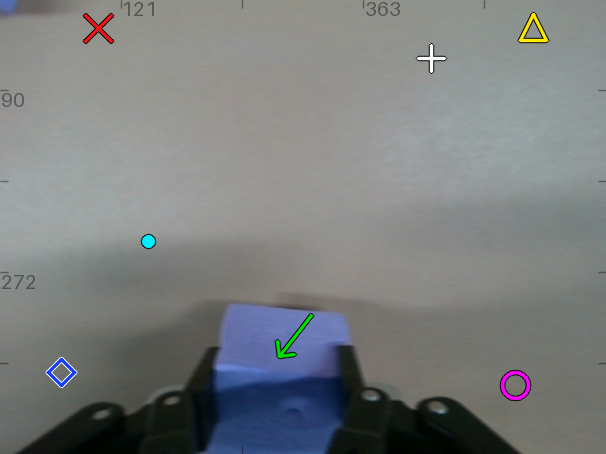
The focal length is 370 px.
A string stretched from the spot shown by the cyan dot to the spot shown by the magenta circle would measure 24 cm.
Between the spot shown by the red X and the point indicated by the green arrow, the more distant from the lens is the spot shown by the red X.
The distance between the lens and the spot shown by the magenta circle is 23 cm.
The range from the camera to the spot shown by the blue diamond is 23 cm.
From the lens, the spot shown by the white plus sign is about 21 cm away.
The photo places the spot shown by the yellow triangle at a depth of 21 cm.
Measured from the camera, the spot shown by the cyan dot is 23 cm away.
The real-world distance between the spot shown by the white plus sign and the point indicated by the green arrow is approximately 19 cm.
